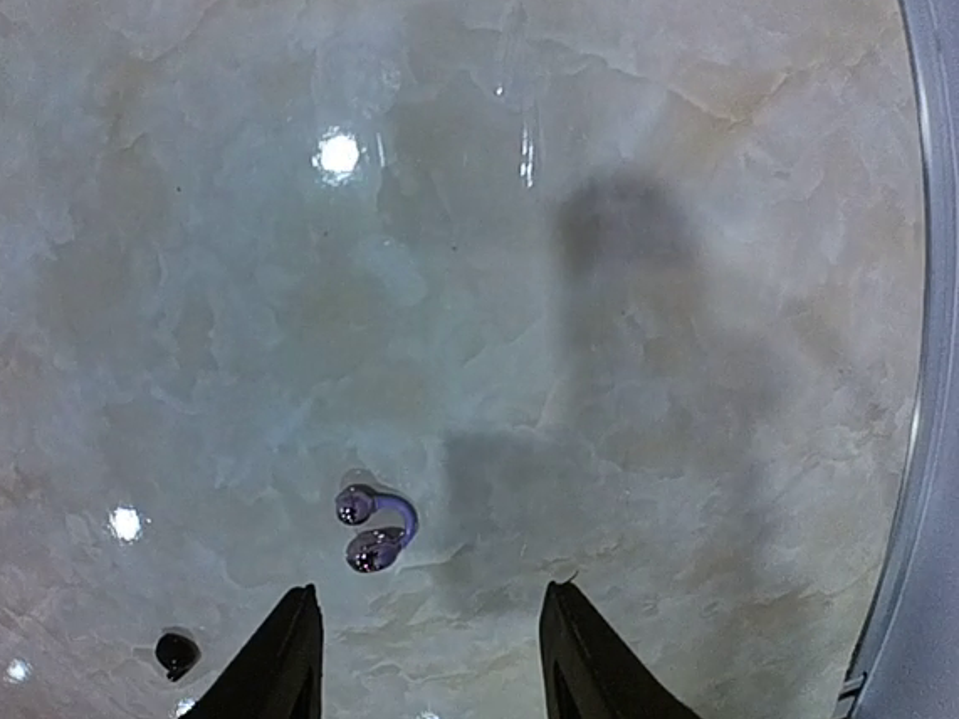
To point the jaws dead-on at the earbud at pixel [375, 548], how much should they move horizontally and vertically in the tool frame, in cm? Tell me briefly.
It's 1.8cm left and 6.9cm down in the gripper's frame.

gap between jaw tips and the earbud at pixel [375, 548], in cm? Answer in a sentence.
Distance from the claw tips to the earbud at pixel [375, 548] is estimated at 10.7cm.

